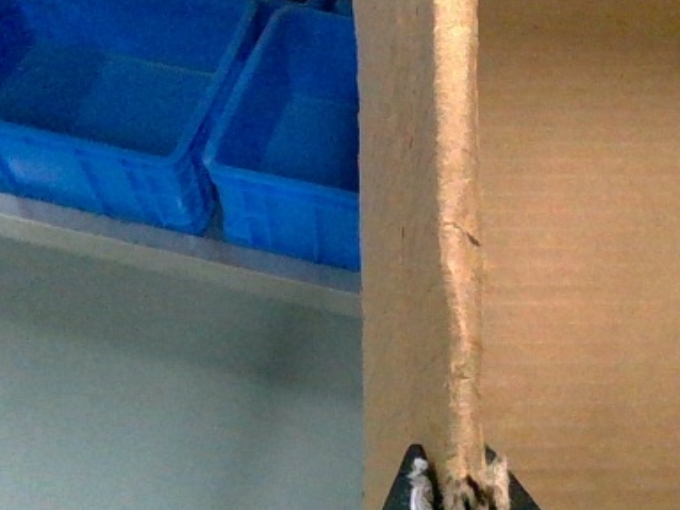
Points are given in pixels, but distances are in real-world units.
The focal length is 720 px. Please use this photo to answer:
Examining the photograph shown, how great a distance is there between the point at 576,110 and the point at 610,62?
0.03 meters

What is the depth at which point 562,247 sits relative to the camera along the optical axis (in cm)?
28.5

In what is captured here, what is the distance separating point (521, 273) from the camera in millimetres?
282

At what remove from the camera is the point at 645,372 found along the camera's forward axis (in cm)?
26.6

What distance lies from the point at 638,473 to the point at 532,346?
0.06 metres

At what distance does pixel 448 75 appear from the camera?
8.4cm

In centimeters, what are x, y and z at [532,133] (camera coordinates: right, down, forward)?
(8.2, -5.1, 30.3)

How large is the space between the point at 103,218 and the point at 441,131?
1.00 m

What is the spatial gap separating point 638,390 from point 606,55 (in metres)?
0.15

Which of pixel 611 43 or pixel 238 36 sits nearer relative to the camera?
pixel 611 43

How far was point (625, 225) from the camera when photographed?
0.944ft

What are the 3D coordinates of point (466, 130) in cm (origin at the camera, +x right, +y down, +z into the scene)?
(1.5, -1.4, 8.2)

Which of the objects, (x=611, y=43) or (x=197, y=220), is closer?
(x=611, y=43)

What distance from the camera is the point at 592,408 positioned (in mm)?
261

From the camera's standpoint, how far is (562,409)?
0.26 metres

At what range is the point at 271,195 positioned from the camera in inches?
35.22

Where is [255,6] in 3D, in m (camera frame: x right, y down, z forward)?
(-0.117, -0.351, 1.049)

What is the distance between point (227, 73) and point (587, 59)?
0.72 m

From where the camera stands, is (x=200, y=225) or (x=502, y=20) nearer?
(x=502, y=20)

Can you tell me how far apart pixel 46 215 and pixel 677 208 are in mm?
911

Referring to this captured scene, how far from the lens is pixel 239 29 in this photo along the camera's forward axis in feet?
3.37
